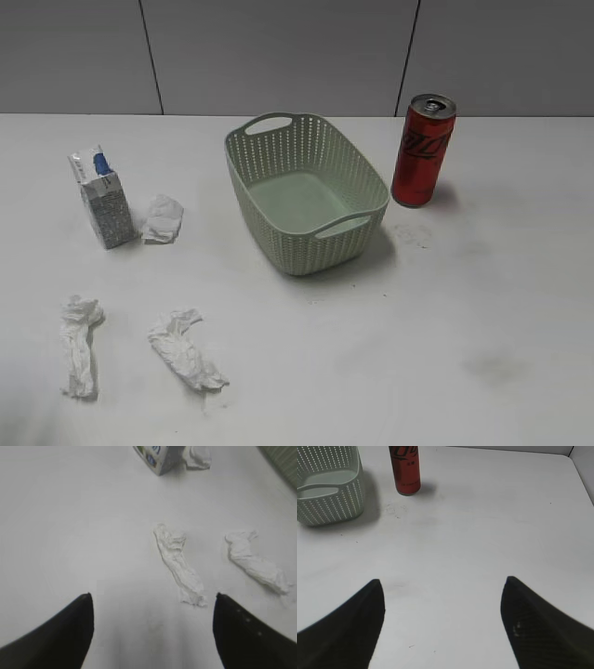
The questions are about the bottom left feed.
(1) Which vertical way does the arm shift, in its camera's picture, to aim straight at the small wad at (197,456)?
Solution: Up.
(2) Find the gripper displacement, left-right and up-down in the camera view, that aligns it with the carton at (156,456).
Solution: 0.5 centimeters to the right; 8.4 centimeters up.
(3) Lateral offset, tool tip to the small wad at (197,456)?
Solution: 6.6 centimeters to the right.
